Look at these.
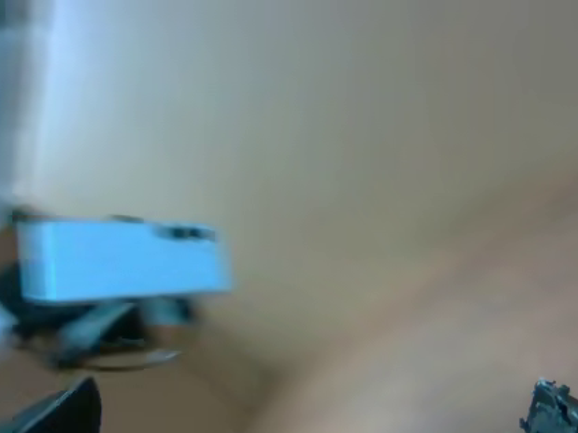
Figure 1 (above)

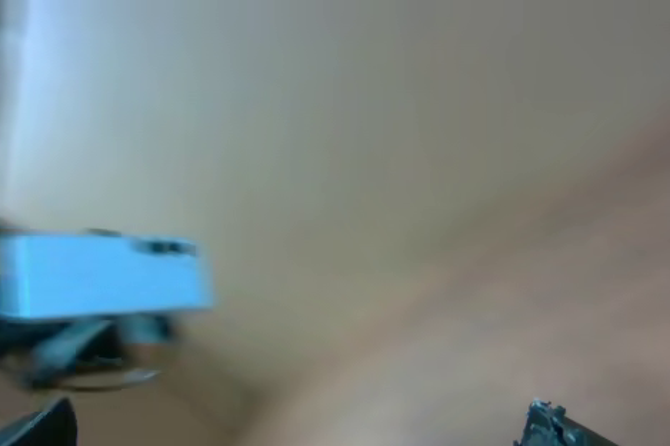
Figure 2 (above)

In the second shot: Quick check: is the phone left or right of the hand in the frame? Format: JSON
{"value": "left"}
